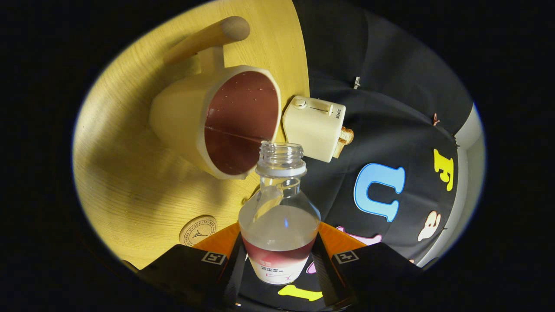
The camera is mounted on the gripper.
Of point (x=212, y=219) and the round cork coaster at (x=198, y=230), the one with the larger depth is point (x=212, y=219).
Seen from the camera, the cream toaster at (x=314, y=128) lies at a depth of 33.4 cm.
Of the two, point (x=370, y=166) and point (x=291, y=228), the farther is point (x=370, y=166).
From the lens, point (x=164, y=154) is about 12.3 cm away.
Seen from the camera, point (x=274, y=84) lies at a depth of 7.9 cm.
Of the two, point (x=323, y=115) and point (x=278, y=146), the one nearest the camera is point (x=278, y=146).
